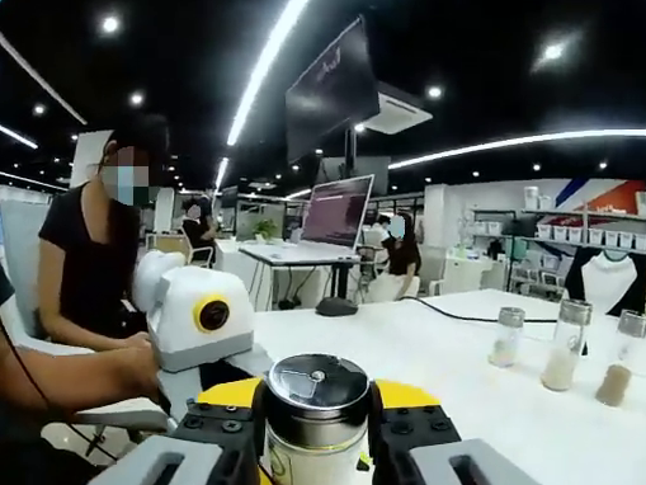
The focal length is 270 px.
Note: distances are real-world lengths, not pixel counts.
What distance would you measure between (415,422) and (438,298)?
32.13 inches

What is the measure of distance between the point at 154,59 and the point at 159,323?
11.421ft

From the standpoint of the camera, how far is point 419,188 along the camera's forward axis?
5.525m

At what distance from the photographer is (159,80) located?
2.565 metres

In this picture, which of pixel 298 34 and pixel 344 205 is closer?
pixel 344 205

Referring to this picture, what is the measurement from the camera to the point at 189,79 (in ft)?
8.778

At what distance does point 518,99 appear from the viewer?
2.328m

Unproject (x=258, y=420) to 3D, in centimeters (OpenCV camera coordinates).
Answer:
(-2.3, 6.3, 7.8)

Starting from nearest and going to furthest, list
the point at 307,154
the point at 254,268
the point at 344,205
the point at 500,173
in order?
the point at 344,205, the point at 307,154, the point at 254,268, the point at 500,173

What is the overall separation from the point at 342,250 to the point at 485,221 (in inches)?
202.05

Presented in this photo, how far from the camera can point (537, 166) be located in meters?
3.712

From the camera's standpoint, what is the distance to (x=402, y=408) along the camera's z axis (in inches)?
2.98

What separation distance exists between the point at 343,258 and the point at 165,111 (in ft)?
14.125

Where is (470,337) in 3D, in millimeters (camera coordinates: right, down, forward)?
(297, 184, 455)

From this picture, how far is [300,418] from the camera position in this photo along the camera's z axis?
83mm

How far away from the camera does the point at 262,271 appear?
1.995 m

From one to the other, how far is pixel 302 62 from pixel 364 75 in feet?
8.187

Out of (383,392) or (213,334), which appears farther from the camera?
(213,334)

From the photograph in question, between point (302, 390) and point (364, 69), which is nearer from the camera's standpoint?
point (302, 390)

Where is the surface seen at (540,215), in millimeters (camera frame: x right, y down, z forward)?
(4071, -598, 3804)

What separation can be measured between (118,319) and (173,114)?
4.261m

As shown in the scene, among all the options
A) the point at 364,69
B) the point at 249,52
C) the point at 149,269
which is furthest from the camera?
the point at 249,52

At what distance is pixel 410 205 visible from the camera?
18.538ft
